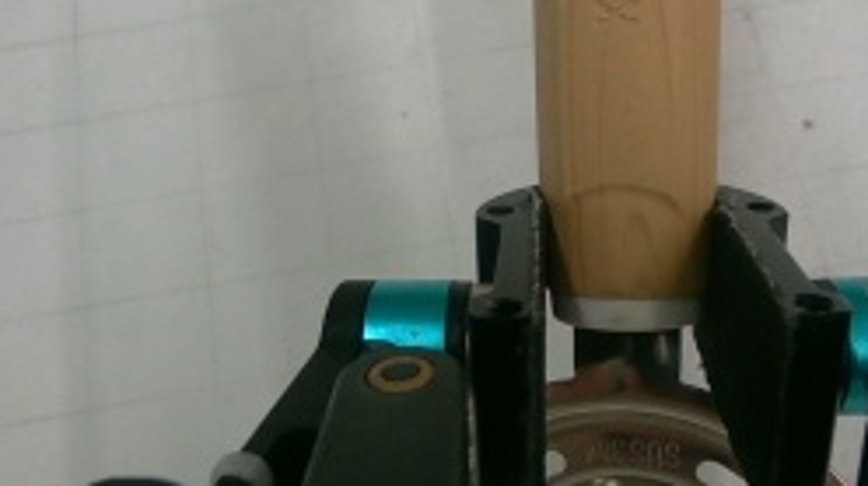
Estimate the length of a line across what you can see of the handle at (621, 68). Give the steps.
Actual size ≈ 2.2 cm
Edge pixels: (537, 68), (715, 68)
Apparent size = 715 - 537 = 178 px
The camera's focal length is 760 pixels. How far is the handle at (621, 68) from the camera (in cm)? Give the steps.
Distance = focal length · actual size / apparent size = 760 · 2.2 / 178 = 9.4 cm
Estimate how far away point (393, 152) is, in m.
0.150
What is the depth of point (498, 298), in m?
0.074
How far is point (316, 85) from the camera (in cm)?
15.4
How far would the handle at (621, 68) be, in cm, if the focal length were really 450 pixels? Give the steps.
Distance = focal length · actual size / apparent size = 450 · 2.2 / 178 = 5.6 cm
